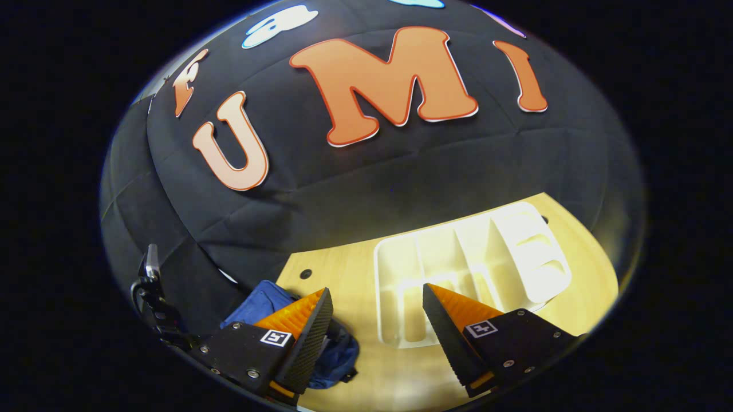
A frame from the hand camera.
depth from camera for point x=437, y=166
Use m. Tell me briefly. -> The range from the camera to point x=437, y=166 is 0.416 m.
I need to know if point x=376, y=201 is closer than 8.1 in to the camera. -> Nope
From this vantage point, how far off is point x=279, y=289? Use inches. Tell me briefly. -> Point x=279, y=289 sits 16.9 in from the camera.
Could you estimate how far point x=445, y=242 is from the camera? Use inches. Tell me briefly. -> The distance from the camera to point x=445, y=242 is 14.3 in.
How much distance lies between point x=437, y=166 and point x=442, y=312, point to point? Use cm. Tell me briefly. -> The Euclidean distance from point x=437, y=166 to point x=442, y=312 measures 39.8 cm.
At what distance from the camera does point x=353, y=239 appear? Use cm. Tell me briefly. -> Point x=353, y=239 appears at a camera distance of 65.3 cm.
